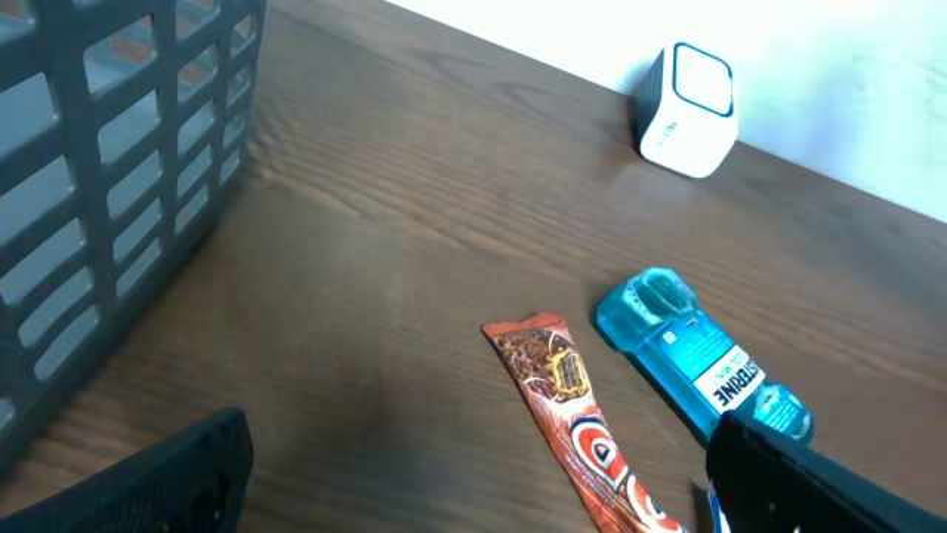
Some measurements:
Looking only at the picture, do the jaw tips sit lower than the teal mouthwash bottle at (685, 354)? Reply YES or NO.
YES.
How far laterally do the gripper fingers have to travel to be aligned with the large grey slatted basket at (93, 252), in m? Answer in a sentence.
Seen from the wrist camera, the large grey slatted basket at (93, 252) is offset from the fingertips by 0.119m left.
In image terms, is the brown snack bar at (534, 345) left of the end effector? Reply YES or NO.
NO.
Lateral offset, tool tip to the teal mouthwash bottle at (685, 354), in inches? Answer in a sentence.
The lateral move that lines the hand up with the teal mouthwash bottle at (685, 354) is 4.9in right.
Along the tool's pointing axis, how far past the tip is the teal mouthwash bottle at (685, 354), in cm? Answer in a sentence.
For the fingertips to be even with the teal mouthwash bottle at (685, 354), the arm must advance 16.2cm.
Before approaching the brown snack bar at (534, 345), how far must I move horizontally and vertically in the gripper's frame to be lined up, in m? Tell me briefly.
It's 0.033m right and 0.084m down in the gripper's frame.
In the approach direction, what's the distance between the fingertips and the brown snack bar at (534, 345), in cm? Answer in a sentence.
The axial distance from the jaws to the brown snack bar at (534, 345) is 15.0cm.
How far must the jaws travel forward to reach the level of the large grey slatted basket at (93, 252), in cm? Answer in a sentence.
Depth-wise, along the approach, the large grey slatted basket at (93, 252) lies in front of the fingers by 6.4cm.
